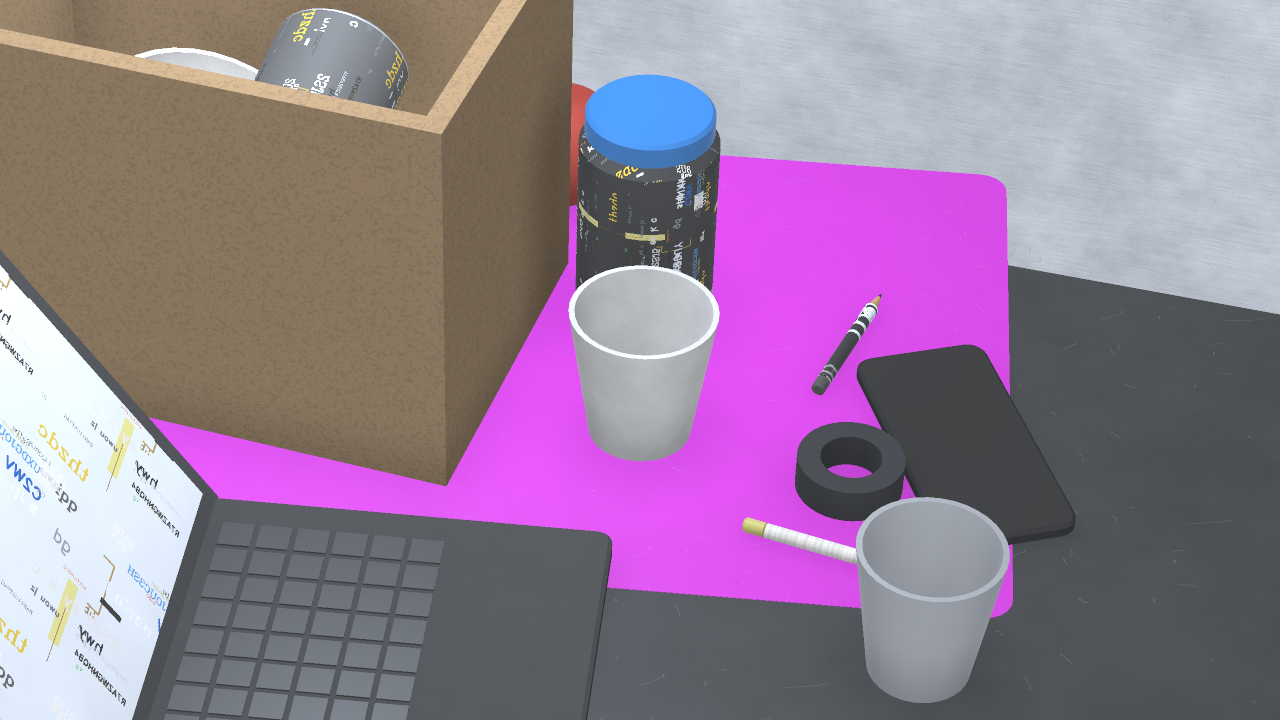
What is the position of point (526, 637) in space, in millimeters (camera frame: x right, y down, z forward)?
(-54, 133, 1449)

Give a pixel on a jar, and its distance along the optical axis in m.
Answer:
(648, 178), 1.566 m

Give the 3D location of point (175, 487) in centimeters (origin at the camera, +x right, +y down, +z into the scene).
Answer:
(-22.9, 6.3, 149.0)

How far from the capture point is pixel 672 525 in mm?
1532

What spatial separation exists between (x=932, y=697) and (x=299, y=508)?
1.086 feet

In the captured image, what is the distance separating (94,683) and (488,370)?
0.303m

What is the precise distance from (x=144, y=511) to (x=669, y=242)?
12.52 inches

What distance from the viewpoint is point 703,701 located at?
56.57 inches

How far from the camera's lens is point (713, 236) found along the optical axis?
1621 mm

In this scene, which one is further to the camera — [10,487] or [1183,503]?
[1183,503]

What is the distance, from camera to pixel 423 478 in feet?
5.089

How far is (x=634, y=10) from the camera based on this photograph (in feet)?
6.898

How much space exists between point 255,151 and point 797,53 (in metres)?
0.711

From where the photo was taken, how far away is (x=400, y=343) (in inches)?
59.00

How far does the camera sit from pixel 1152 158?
2.067 metres

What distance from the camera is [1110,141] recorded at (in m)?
2.067

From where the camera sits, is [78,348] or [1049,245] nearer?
[78,348]

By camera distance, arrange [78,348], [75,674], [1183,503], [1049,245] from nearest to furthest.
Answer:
[75,674] < [78,348] < [1183,503] < [1049,245]
